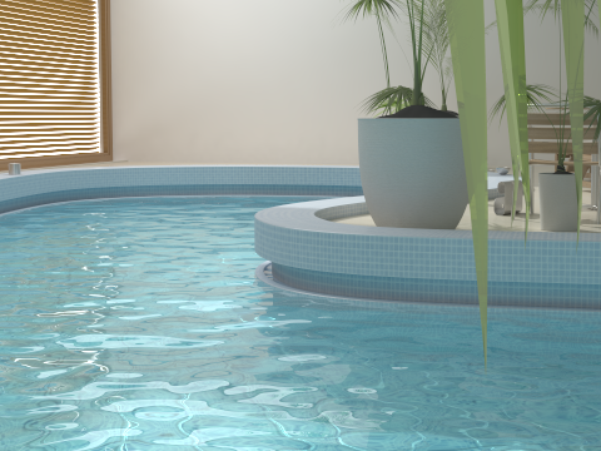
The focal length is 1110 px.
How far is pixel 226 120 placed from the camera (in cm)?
1522

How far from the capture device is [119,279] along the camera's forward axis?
20.5ft

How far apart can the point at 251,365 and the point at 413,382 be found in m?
0.64

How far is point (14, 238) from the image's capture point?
27.4 feet

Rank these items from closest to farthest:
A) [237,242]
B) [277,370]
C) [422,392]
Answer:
[422,392], [277,370], [237,242]

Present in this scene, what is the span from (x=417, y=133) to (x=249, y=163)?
937cm

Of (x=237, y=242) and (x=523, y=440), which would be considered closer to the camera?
(x=523, y=440)

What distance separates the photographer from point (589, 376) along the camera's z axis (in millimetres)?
3920

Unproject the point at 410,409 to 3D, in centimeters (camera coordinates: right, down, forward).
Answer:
(35, 58, 350)

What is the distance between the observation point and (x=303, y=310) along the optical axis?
5.27 m

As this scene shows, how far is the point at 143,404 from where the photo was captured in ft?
11.8

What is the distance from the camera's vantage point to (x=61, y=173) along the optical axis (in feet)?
38.1

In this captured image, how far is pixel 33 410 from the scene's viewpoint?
11.5 ft

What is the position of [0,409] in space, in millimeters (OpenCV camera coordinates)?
(-945, 578, 3534)

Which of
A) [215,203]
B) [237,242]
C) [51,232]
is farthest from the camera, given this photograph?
[215,203]

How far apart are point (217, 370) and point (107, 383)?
1.36 ft

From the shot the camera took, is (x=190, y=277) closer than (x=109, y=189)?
Yes

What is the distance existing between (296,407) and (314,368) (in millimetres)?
542

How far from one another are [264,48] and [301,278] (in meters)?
9.45

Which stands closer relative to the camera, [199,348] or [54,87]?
[199,348]

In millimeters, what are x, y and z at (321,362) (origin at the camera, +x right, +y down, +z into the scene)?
(78, 512, 4159)

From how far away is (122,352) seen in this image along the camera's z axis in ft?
14.3

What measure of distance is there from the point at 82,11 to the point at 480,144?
15.7 metres
